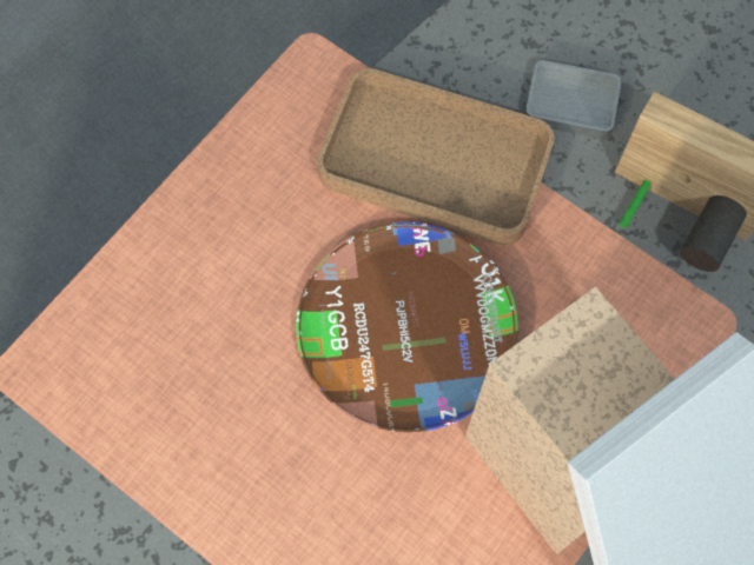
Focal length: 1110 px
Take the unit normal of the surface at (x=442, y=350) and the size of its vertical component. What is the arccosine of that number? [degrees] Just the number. 0
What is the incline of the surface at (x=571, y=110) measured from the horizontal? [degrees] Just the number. 0
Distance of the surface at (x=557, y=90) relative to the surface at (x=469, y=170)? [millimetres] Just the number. 97
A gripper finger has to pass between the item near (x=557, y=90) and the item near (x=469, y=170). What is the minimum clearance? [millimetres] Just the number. 5
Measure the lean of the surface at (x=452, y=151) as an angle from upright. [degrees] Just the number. 90
